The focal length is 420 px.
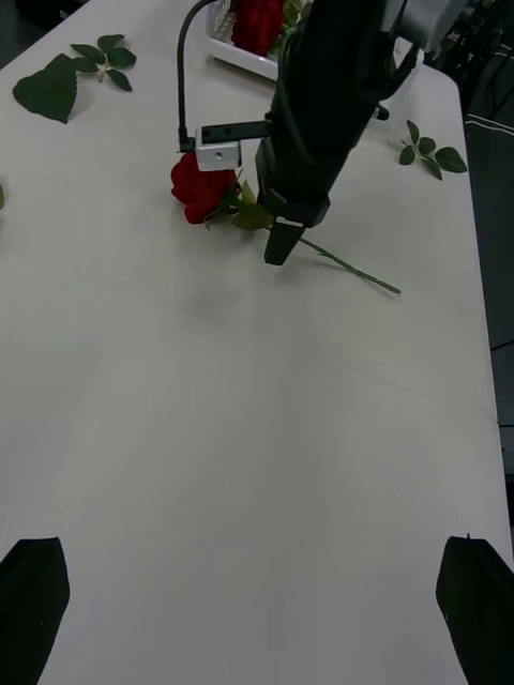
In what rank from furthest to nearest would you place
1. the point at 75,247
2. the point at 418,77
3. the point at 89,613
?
the point at 418,77 > the point at 75,247 > the point at 89,613

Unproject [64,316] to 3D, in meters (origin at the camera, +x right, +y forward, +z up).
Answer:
(-0.181, 0.399, 0.025)

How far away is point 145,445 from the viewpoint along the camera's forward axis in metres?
0.36

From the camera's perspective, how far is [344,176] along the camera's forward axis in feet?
2.08

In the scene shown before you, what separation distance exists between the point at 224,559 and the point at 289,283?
0.30 m

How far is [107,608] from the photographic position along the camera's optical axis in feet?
0.97

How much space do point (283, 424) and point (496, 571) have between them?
0.32 m

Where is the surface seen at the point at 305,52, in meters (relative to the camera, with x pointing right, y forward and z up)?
(0.037, 0.301, 0.210)

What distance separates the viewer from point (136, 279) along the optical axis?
1.444ft

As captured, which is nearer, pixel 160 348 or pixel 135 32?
pixel 160 348

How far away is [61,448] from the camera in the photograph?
13.37 inches

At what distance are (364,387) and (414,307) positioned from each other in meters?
0.15

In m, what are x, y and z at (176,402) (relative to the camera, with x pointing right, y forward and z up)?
(-0.072, 0.384, -0.055)

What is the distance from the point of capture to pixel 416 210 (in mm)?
638

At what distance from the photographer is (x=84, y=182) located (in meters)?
0.49

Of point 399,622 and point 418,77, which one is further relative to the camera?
point 418,77

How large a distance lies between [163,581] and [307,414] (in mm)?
191

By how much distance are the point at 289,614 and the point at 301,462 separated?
4.74 inches

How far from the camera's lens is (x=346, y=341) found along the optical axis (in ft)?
1.55

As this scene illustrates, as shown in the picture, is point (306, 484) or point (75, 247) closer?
point (306, 484)

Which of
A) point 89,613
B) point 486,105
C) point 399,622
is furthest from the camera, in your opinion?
point 486,105

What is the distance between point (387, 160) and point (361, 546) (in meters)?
0.59

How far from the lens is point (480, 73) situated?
3.451 ft
